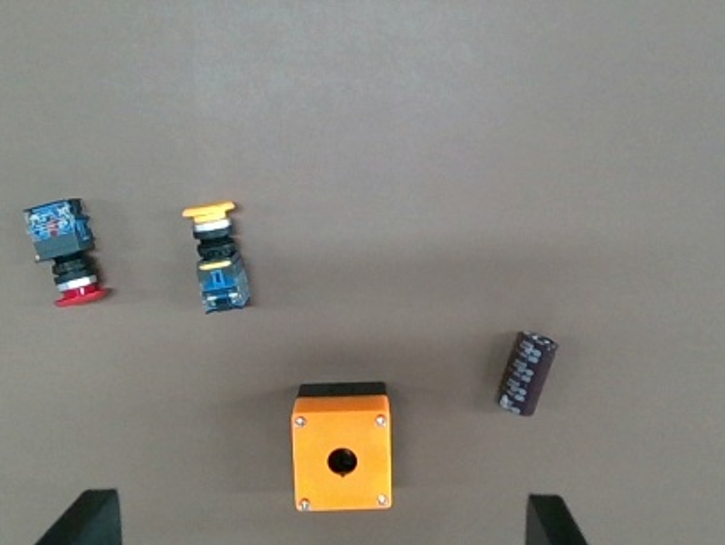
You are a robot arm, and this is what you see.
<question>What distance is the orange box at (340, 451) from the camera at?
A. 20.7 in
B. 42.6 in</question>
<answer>A</answer>
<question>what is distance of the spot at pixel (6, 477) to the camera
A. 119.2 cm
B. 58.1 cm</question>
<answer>B</answer>
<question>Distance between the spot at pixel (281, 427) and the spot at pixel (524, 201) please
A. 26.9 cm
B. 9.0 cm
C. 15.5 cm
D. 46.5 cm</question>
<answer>A</answer>
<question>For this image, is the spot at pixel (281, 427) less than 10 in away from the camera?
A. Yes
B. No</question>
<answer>B</answer>
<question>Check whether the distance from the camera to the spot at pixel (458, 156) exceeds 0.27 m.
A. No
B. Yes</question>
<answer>B</answer>
